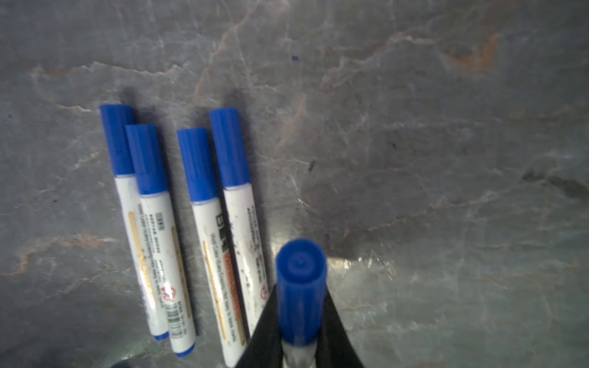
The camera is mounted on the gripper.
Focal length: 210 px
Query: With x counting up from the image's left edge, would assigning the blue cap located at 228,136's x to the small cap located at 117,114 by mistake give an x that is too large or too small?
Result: Too large
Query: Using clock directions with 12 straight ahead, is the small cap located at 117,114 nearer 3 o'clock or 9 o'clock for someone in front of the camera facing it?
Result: 3 o'clock
